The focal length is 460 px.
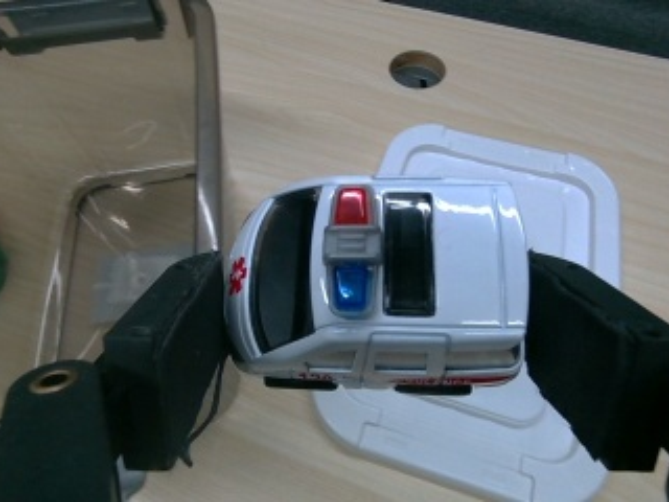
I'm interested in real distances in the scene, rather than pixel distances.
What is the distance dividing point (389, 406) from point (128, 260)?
0.201 m

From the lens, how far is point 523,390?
0.255 metres

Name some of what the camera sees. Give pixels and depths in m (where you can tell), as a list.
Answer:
- clear plastic bin (55, 134)
- lid (559, 197): 0.327 m
- white toy ambulance (381, 283): 0.080 m

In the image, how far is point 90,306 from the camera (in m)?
0.298

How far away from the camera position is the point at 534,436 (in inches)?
9.78

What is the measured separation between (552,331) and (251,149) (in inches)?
12.27

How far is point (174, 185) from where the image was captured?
0.344 meters

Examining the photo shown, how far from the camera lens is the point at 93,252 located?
1.044 ft

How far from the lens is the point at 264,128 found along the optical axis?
0.370m

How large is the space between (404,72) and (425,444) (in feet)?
1.029

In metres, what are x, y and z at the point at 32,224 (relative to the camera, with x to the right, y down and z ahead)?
(-0.222, -0.019, 0.330)

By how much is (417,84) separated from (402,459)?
0.306 m

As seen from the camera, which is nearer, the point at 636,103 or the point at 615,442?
the point at 615,442

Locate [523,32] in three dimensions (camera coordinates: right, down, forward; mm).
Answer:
(175, -202, 418)

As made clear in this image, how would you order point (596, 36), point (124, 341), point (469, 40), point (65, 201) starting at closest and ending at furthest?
point (124, 341) → point (65, 201) → point (469, 40) → point (596, 36)

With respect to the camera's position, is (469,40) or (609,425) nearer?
(609,425)

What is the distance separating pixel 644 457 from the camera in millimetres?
70

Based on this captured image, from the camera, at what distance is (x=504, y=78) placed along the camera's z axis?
391mm
